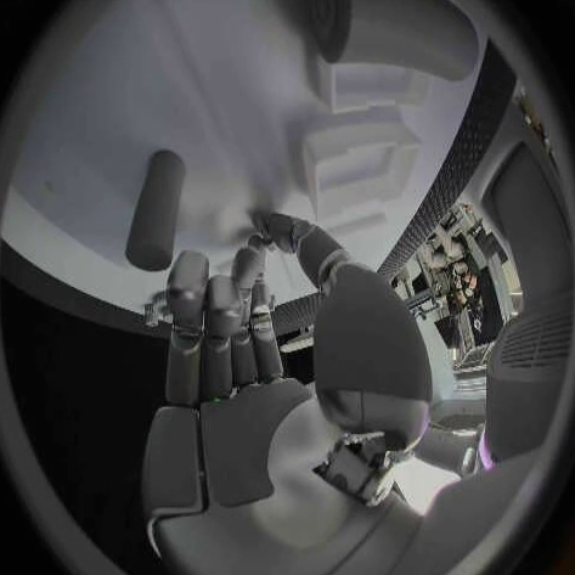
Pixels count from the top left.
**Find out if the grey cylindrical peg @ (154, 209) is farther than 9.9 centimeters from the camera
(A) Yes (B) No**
(B) No

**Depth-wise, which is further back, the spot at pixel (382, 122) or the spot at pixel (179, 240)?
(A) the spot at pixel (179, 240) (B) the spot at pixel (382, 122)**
(A) the spot at pixel (179, 240)

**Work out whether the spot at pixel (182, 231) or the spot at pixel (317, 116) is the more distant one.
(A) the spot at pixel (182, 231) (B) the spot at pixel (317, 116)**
(A) the spot at pixel (182, 231)

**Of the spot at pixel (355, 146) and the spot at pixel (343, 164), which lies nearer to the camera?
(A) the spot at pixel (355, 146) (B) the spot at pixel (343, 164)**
(A) the spot at pixel (355, 146)

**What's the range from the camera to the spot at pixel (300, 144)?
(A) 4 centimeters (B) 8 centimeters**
(B) 8 centimeters

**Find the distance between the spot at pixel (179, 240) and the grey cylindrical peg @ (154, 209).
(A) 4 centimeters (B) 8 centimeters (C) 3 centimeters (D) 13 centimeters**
(B) 8 centimeters

